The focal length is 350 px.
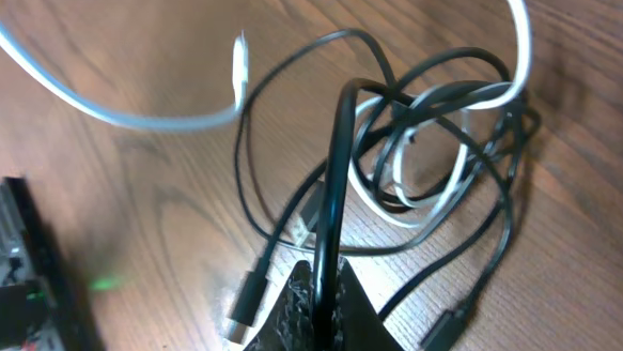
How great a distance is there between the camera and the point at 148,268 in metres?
0.343

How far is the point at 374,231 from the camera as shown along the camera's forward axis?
0.798 ft

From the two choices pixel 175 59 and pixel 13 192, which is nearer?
pixel 175 59

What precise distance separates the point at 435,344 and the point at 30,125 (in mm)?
589

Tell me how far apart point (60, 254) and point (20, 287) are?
5.5cm

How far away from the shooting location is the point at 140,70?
0.394 meters

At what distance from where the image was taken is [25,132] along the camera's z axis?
0.503 m

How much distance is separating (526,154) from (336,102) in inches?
5.32

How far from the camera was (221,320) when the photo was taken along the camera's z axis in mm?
293

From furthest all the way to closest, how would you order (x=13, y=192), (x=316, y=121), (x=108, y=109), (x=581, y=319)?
(x=13, y=192)
(x=108, y=109)
(x=316, y=121)
(x=581, y=319)

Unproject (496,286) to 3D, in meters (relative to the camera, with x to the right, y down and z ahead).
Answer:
(0.109, 0.065, 0.205)

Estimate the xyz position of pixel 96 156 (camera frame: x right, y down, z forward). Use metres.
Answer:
(-0.255, -0.022, 0.410)

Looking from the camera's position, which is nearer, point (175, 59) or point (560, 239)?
point (560, 239)

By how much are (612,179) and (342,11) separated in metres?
0.216

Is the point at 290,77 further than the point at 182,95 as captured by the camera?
No

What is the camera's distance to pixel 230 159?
31.3 cm

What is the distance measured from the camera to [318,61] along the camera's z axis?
284 mm

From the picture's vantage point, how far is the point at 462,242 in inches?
8.52

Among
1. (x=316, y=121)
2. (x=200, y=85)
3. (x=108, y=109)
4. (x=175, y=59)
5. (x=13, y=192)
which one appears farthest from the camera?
(x=13, y=192)

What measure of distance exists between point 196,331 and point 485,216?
253 millimetres

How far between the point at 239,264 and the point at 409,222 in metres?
0.147

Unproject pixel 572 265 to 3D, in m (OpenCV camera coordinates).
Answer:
(0.143, 0.050, 0.189)

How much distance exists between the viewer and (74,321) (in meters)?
0.372
